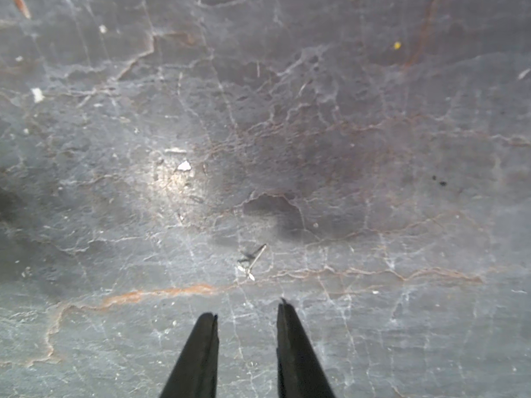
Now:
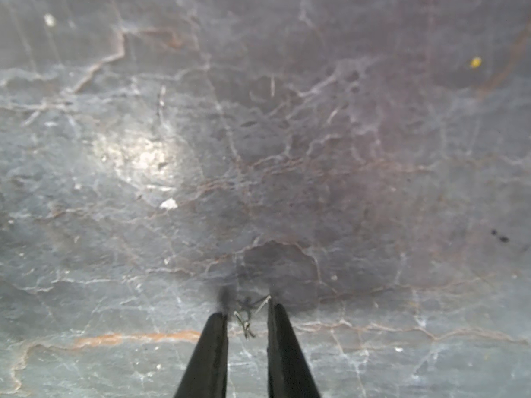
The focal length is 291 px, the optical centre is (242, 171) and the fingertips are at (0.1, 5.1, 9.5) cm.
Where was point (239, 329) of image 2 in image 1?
[242, 279]
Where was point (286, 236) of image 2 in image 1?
[275, 189]
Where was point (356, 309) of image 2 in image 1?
[336, 254]
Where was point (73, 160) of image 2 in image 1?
[112, 133]
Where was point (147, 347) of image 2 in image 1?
[165, 303]
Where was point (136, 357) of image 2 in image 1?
[155, 313]
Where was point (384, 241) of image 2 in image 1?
[351, 190]
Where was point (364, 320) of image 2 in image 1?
[344, 264]
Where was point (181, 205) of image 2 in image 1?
[193, 167]
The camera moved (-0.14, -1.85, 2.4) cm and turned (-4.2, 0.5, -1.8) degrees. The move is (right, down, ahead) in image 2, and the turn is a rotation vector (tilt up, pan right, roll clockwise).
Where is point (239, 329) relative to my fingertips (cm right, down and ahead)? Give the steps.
In image 1: (242, 279)
Lens distortion: small
Corrected for the turn = (242, 279) rotated by (4.2, -0.5, 1.8) degrees = (237, 255)
Disparity in y = 255 - 329 = -74 px
Pixels from centre = 255 - 171 = 84 px
Depth = (focal length × move down - pixels from centre × move ahead) / disparity = (291 × (-1.85) - 84 × 2.4) / (-74) = (-538.35 - 201.6) / (-74) = -739.95 / (-74) = 10.0 cm
Right of the camera ≈ -0.1 cm
Down from the camera ≈ 5.1 cm
Offset = (right, down, depth) - fingertips = (-0.1, 5.1, 10.0) - (0.1, 5.1, 9.5) = (-0.2, 0.0, 0.5) cm
Between the fingers? yes
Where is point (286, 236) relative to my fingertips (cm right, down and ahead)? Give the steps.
In image 1: (275, 189)
Lens distortion: small
Corrected for the turn = (275, 189) rotated by (4.2, -0.5, 1.8) degrees = (272, 169)
Disparity in y = 169 - 236 = -67 px
Pixels from centre = 169 - 171 = -2 px
Depth = (focal length × move down - pixels from centre × move ahead) / disparity = (291 × (-1.85) - (-2) × 2.4) / (-67) = (-538.35 - (-4.8)) / (-67) = -533.55 / (-67) = 8.0 cm
Right of the camera ≈ 1.2 cm
Down from the camera ≈ 1.6 cm
Offset = (right, down, depth) - fingertips = (1.2, 1.6, 8.0) - (0.1, 5.1, 9.5) = (1.1, -3.5, -1.5) cm
Between the fingers? no
